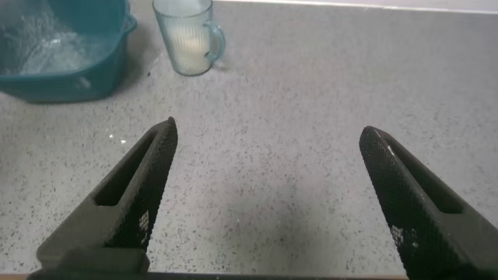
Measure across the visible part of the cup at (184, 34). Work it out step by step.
Actual size ~ 8.5 cm
Endpoints: (164, 41), (217, 24)
Size in pixels = sqrt((217 - 164)**2 + (41 - 24)**2) = 56 px
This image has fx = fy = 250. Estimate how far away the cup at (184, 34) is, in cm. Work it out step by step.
Distance = focal length * actual size / size in pixels = 250 * 8.5 / 56 = 37.9 cm
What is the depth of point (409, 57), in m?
0.49
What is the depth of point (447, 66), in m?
0.48
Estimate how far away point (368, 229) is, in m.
0.30
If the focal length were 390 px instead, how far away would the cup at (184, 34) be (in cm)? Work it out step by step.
Distance = focal length * actual size / size in pixels = 390 * 8.5 / 56 = 59.2 cm
